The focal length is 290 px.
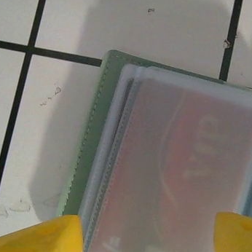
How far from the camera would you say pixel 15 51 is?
0.505ft

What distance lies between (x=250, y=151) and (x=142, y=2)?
0.090 meters

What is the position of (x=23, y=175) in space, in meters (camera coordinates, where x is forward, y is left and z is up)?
(0.148, 0.052, -0.025)

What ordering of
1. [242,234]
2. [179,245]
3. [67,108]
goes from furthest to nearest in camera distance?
[67,108] → [179,245] → [242,234]

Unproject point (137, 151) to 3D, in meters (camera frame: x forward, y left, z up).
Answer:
(0.130, -0.005, -0.011)

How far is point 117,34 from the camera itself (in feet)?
0.478

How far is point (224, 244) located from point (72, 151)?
86mm

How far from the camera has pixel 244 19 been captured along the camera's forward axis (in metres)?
0.136

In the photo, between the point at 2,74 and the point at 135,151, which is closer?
the point at 135,151

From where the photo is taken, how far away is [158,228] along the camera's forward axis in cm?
12.5

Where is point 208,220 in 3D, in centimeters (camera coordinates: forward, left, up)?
(12.2, -3.6, -4.1)

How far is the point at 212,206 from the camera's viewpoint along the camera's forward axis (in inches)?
4.83

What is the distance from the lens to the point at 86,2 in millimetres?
150

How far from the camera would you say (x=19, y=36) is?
15.4 centimetres

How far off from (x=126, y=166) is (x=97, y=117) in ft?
0.099

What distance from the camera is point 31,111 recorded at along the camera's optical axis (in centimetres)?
15.0

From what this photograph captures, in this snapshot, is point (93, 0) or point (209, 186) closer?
point (209, 186)

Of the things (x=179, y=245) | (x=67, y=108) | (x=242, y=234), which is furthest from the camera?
(x=67, y=108)

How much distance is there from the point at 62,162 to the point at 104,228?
1.52 inches

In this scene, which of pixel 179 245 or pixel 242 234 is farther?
pixel 179 245

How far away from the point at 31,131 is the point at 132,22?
0.076m

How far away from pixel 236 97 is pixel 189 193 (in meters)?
0.047

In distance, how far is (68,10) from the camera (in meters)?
0.151
